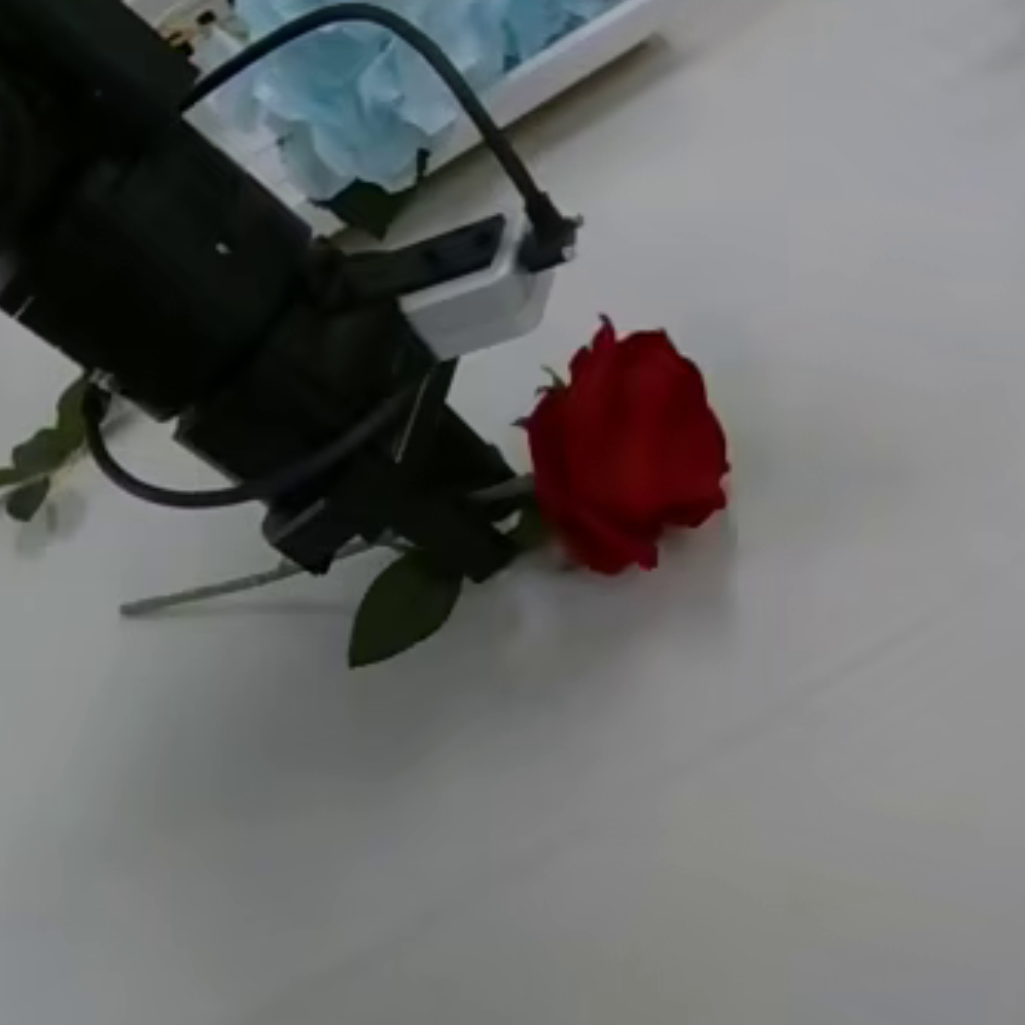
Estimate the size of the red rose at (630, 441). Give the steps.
Actual size ≈ 7.4 cm
Edge pixels: (544, 515), (702, 381)
Size in pixels = √((702 - 544)² + (515 - 381)²) = 207 px
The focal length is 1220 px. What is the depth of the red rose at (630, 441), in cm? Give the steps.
Distance = focal length × actual size / size in pixels = 1220 × 7.4 / 207 = 43.6 cm
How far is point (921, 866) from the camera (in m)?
0.353
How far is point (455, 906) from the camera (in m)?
0.409
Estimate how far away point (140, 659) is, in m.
0.560
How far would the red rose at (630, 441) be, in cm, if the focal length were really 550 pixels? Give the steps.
Distance = focal length × actual size / size in pixels = 550 × 7.4 / 207 = 19.7 cm
